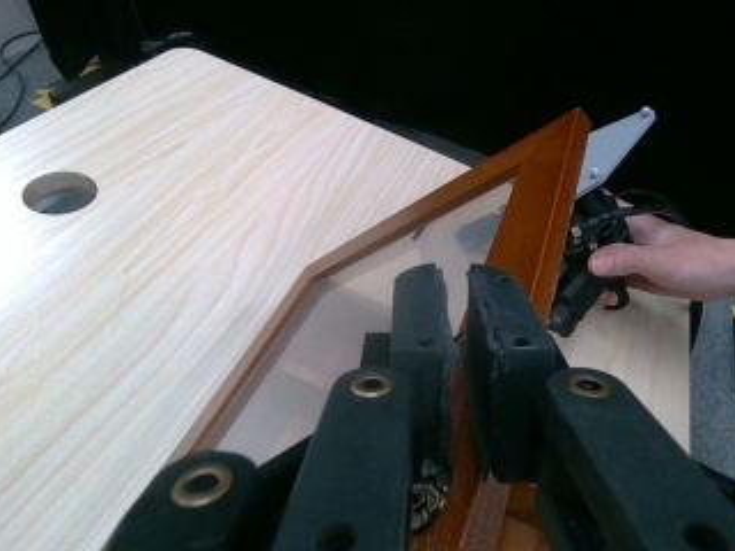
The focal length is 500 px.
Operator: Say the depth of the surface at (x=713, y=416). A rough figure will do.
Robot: Roughly 125 cm.
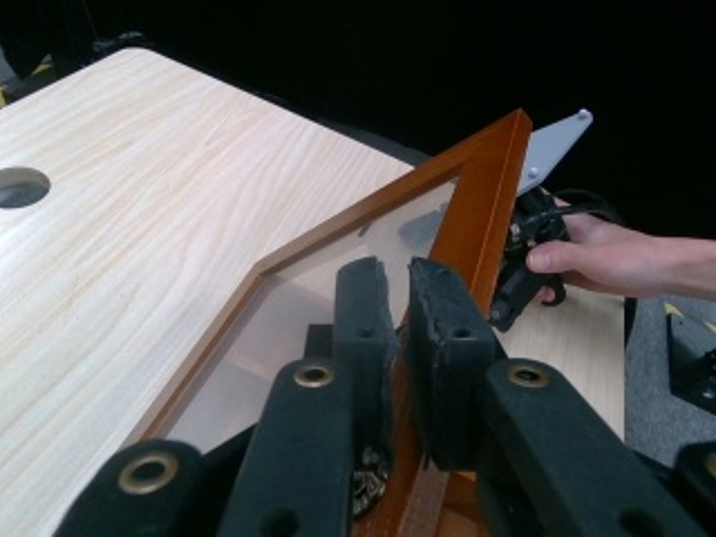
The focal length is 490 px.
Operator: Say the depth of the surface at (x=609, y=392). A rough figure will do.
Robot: Roughly 41 cm.
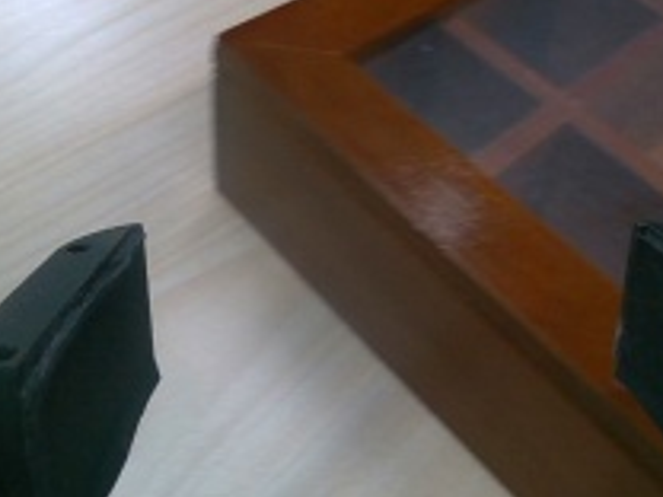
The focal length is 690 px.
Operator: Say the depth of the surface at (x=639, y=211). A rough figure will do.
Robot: Roughly 17 cm.
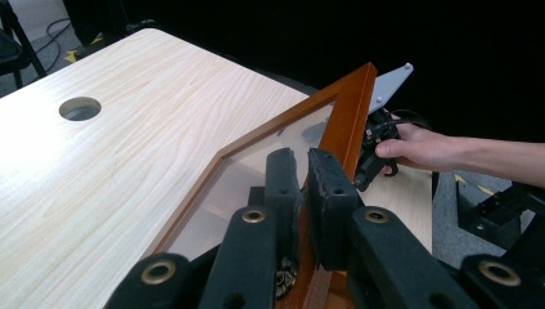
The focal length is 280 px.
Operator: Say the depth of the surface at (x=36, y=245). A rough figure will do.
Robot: Roughly 27 cm.
